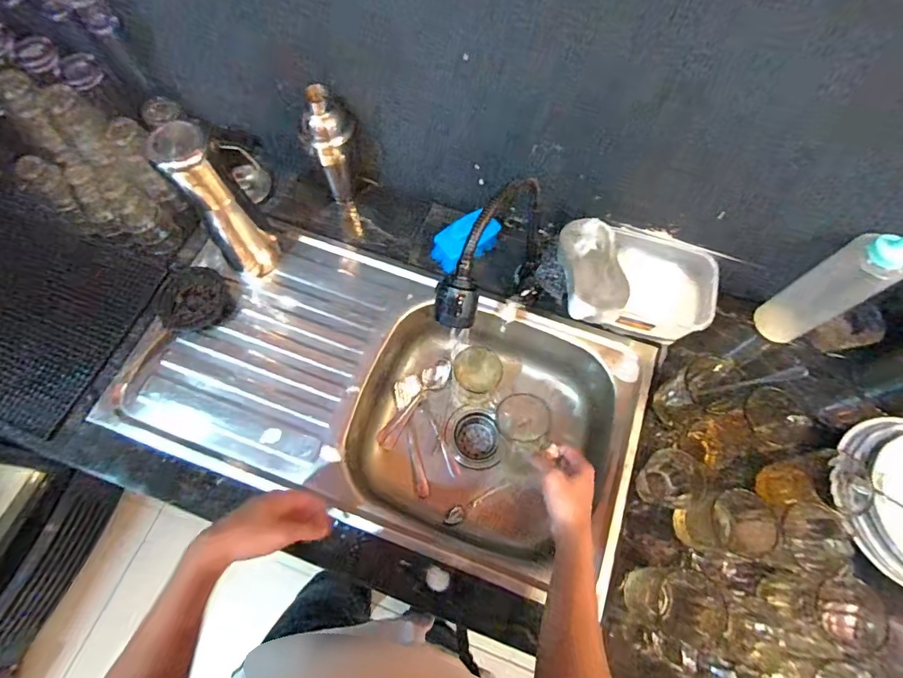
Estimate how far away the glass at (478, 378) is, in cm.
76.9
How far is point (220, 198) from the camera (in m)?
0.627
